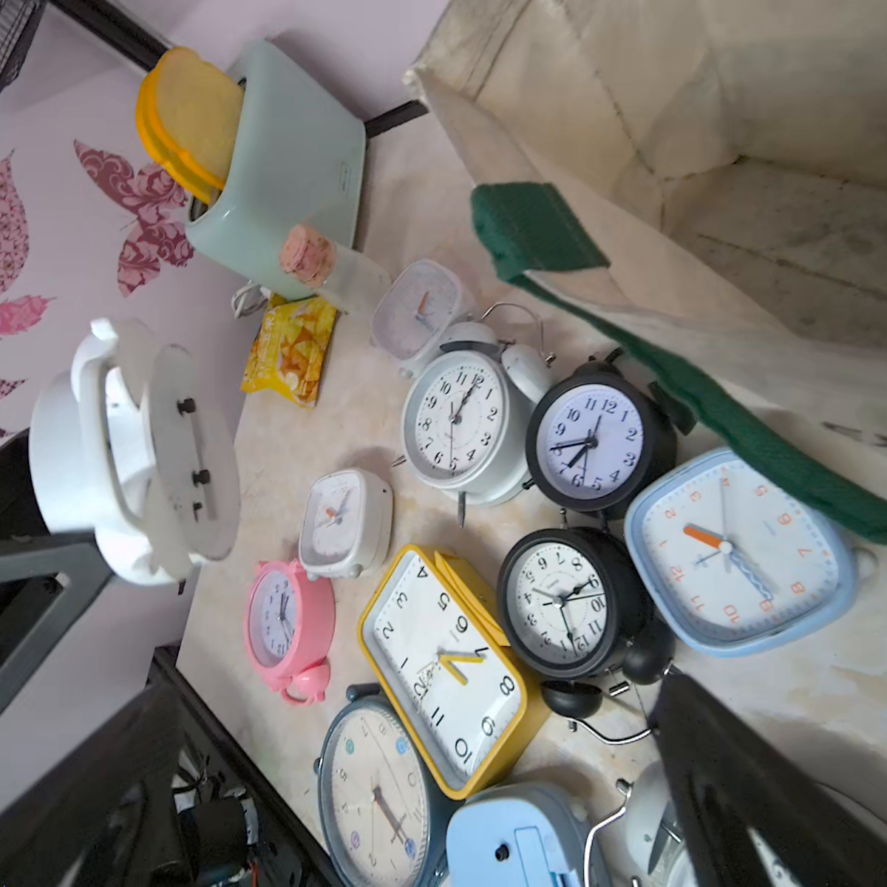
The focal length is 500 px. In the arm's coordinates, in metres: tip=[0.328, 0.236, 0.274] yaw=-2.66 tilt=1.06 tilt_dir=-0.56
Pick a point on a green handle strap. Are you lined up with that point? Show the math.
Green handle strap: at (532, 235)
Going straight down, the gripper lands at: (735, 669)
Gap right in the image ≈ 0.014 m (measured in the arm's xy plane; from this camera angle, the point appears left of the landing spot)
Gap up in the image ≈ 0.126 m
Image right, in the arm's axes = (cos(yaw), sin(yaw)) = (cos(-2.66), sin(-2.66)) = (-0.886, -0.463)
Image up, in the arm's axes = (-sin(yaw), cos(yaw)) = (0.463, -0.886)
Move = gap right × image right + gap up × image up = 0.014 × (-0.886, -0.463) + 0.126 × (0.463, -0.886) = (0.046, -0.118) m
Goal = tip + move = (0.328, 0.236) + (0.046, -0.118) = (0.374, 0.118) m
Length of the move = √(0.046² + (-0.118)²) = 0.127 m
Lined up (within 0.02 m)? 0.127 ≥ 0.02, so no
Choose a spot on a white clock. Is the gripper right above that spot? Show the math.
White clock: at (344, 537)
Going straight down, the gripper lands at: (735, 669)
Gap right in the image ≈ -0.292 m
Gap up in the image ≈ 0.097 m
Image right, in the arm's axes = (cos(yaw), sin(yaw)) = (cos(-2.66), sin(-2.66)) = (-0.886, -0.463)
Image up, in the arm's axes = (-sin(yaw), cos(yaw)) = (0.463, -0.886)
Move = gap right × image right + gap up × image up = -0.292 × (-0.886, -0.463) + 0.097 × (0.463, -0.886) = (0.304, 0.049) m
Goal = tip + move = (0.328, 0.236) + (0.304, 0.049) = (0.632, 0.285) m
Length of the move = √(0.304² + 0.049²) = 0.308 m
Lined up (within 0.02 m)? 0.308 ≥ 0.02, so no
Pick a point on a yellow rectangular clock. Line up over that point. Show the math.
Yellow rectangular clock: at (458, 685)
Going straight down, the gripper lands at: (735, 669)
Gap right in the image ≈ -0.171 m
Gap up in the image ≈ -0.013 m
Image right, in the arm's axes = (cos(yaw), sin(yaw)) = (cos(-2.66), sin(-2.66)) = (-0.886, -0.463)
Image up, in the arm's axes = (-sin(yaw), cos(yaw)) = (0.463, -0.886)
Move = gap right × image right + gap up × image up = -0.171 × (-0.886, -0.463) + (-0.013) × (0.463, -0.886) = (0.145, 0.091) m
Goal = tip + move = (0.328, 0.236) + (0.145, 0.091) = (0.473, 0.327) m
Length of the move = √(0.145² + 0.091²) = 0.171 m
Lined up already (within 0.02 m)? 0.171 ≥ 0.02, so no
